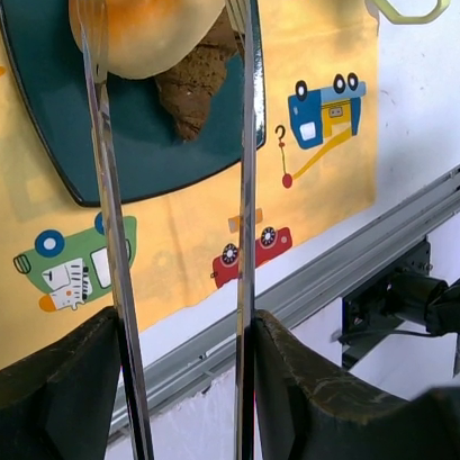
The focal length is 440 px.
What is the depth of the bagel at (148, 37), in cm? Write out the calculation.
Physical span ≈ 4.9 cm
Edge pixels: (108, 37), (203, 37)
Apparent span = 203 - 108 = 95 px
Depth = focal length × physical span / apparent span = 440 × 4.9 / 95 = 22.7 cm
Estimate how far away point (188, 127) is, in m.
0.294
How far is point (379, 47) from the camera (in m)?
0.454
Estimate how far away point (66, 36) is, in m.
0.242
